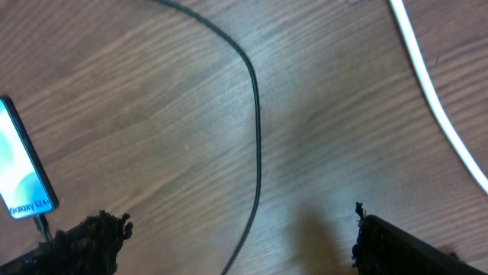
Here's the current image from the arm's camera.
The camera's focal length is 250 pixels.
Prompt: Measure how far the phone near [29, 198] is from the gripper's fingertips. Give it in mm. A rough figure will do. Answer in JSON.
Response: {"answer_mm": 372}

